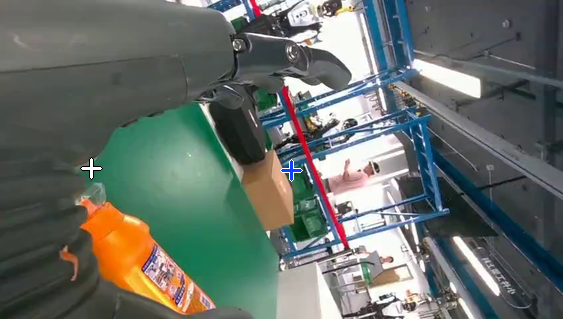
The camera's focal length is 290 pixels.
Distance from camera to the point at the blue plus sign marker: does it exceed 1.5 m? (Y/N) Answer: Y
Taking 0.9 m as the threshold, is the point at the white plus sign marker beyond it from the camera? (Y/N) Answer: N
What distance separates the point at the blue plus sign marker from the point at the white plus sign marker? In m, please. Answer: about 2.43 m
